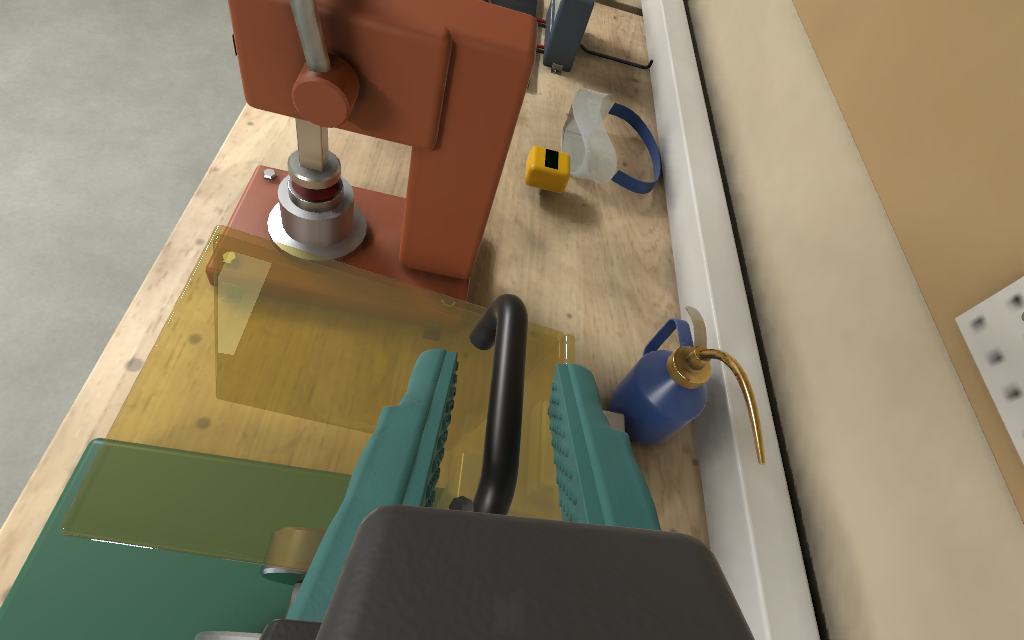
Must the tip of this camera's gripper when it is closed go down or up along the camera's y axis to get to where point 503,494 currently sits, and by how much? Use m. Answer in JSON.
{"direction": "down", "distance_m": 0.026}

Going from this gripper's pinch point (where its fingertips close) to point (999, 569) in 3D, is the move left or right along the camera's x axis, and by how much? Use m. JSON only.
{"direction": "right", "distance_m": 0.310}

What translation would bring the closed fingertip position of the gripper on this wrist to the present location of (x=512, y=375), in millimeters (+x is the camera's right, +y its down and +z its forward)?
(3, -3, -9)

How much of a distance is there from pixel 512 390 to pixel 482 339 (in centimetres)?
4.4

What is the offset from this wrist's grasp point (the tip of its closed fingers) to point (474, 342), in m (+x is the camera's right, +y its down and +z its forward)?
(-0.011, -0.011, 0.033)

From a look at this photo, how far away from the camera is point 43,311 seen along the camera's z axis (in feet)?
4.618

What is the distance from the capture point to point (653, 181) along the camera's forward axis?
835 millimetres

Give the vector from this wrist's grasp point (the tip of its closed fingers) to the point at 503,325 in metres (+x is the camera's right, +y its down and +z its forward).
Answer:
(0.000, -0.017, 0.002)

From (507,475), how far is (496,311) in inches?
2.21

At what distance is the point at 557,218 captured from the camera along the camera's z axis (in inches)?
29.17

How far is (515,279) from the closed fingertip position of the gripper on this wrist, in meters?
0.503

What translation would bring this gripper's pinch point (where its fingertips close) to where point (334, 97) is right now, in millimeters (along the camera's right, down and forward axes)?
(-119, -170, 209)

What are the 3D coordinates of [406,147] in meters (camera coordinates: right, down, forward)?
(-0.142, -0.232, 0.745)

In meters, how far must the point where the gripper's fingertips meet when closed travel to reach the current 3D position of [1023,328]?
0.348

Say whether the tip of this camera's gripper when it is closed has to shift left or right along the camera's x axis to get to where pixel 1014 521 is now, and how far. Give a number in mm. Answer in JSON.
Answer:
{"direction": "right", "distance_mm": 317}

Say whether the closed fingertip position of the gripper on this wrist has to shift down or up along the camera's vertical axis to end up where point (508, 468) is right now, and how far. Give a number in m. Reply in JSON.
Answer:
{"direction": "down", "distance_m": 0.020}

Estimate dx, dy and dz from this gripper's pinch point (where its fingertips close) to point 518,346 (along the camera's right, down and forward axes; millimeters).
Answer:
(4, -11, -3)

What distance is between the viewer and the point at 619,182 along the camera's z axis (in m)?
0.769

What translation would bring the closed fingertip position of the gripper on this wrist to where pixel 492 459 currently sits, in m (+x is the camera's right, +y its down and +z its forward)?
(-0.003, 0.018, -0.023)
